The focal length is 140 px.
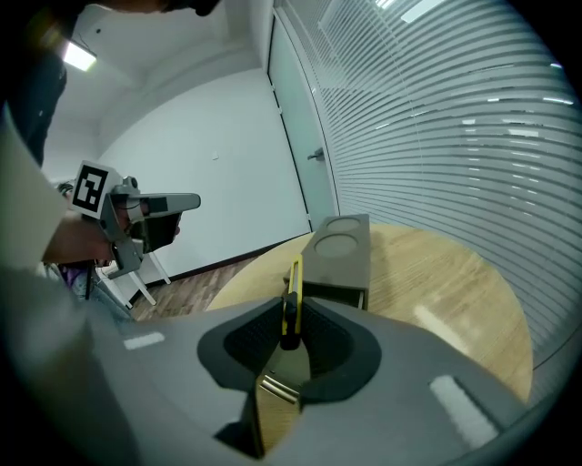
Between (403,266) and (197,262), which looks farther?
(197,262)

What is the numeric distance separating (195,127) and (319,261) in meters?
2.092

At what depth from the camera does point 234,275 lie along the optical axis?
65.80 inches

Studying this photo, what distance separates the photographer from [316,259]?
21.6 centimetres

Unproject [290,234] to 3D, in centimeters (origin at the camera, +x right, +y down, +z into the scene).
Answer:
(-4.0, 5.4, 195.0)

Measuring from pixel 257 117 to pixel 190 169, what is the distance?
105.3 cm

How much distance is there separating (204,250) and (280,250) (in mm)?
1898

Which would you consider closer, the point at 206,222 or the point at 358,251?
the point at 358,251

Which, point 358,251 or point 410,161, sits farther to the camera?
point 410,161

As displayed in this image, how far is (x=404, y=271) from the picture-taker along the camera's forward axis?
0.204 m

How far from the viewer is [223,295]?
0.291 meters

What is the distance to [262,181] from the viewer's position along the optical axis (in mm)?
1634

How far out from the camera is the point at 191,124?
1.210 meters

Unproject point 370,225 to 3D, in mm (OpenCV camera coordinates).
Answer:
(248, -17, 407)

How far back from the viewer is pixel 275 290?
26.9 centimetres

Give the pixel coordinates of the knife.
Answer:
[294,289]

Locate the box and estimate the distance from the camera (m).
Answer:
(343, 254), 0.210 m

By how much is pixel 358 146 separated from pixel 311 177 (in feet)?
2.479

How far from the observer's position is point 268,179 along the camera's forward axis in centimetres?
163.9
